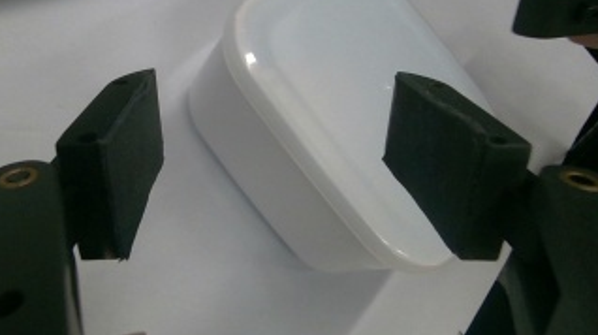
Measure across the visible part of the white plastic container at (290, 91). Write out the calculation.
True size ≈ 12.0 cm
Edges: (254, 204), (446, 50)
Apparent size = √((446 - 254)² + (204 - 50)²) = 246 px
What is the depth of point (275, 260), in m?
0.184
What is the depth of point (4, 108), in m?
0.158
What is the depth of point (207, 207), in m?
0.179
